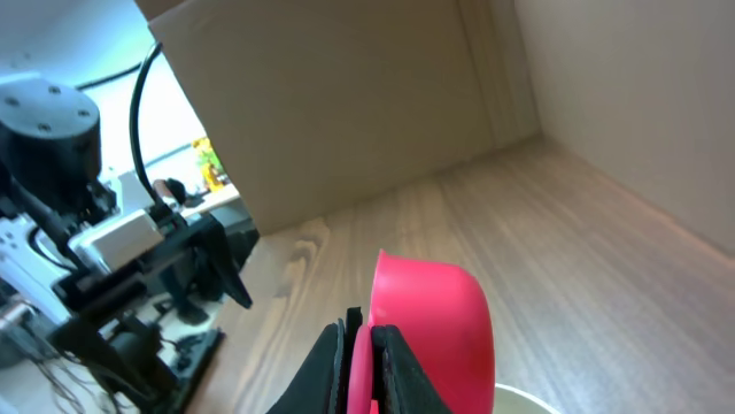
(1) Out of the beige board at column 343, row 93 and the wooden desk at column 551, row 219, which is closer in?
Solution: the wooden desk
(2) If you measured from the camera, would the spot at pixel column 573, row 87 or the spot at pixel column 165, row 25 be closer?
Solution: the spot at pixel column 573, row 87
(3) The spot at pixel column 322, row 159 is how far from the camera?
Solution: about 951 millimeters
